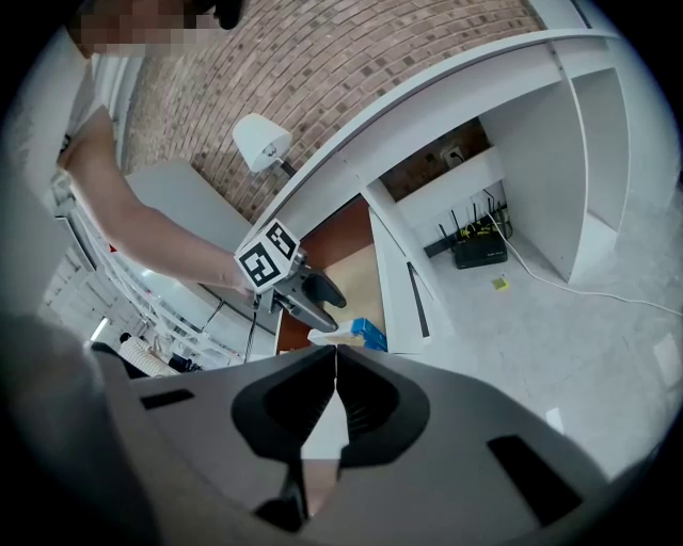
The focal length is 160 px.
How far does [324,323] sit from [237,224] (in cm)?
88.7

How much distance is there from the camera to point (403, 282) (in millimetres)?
276

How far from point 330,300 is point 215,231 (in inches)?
29.92

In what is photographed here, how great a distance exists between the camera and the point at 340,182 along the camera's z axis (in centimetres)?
26.5

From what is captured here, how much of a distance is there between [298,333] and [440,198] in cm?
74.7

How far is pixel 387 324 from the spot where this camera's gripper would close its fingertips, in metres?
0.106

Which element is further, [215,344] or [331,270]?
[215,344]

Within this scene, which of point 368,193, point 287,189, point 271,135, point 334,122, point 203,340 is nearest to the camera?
point 287,189

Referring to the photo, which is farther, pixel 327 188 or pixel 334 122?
pixel 334 122

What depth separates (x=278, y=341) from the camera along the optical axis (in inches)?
13.62

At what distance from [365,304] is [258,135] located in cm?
64.9

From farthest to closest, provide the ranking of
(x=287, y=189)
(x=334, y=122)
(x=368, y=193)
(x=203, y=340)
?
(x=203, y=340) → (x=334, y=122) → (x=368, y=193) → (x=287, y=189)

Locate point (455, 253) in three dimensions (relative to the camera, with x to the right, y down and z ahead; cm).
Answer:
(60.2, -8.2, 73.6)

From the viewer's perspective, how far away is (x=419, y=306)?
0.313m

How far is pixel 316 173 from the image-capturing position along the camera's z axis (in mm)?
257

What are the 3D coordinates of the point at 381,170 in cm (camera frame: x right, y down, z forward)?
(7.2, -16.9, 24.6)

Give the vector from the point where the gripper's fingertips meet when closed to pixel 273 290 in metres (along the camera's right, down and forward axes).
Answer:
(-0.085, -0.022, 0.110)

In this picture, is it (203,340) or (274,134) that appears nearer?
(274,134)

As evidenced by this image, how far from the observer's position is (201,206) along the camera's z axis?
0.675m

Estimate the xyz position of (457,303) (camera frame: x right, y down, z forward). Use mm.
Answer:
(519, 152, 613)

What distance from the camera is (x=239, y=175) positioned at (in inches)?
30.62

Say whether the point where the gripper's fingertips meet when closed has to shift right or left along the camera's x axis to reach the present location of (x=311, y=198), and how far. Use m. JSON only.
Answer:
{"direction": "left", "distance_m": 0.047}

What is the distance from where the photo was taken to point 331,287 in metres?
0.320

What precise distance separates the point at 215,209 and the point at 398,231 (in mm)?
948

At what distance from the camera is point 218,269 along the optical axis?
0.242 meters

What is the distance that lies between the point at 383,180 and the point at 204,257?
0.757 metres

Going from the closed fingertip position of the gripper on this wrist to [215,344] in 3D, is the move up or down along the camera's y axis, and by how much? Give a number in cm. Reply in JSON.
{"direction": "down", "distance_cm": 45.0}
